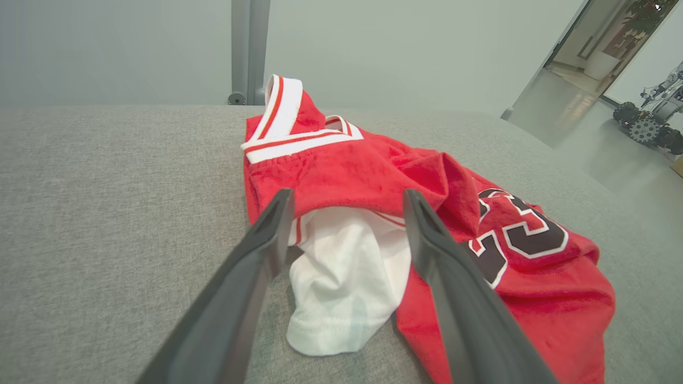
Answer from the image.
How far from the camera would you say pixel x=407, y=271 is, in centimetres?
16.4
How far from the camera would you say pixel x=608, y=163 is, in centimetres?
165.1
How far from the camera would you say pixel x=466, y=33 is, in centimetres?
73.8
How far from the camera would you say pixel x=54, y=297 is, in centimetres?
12.9
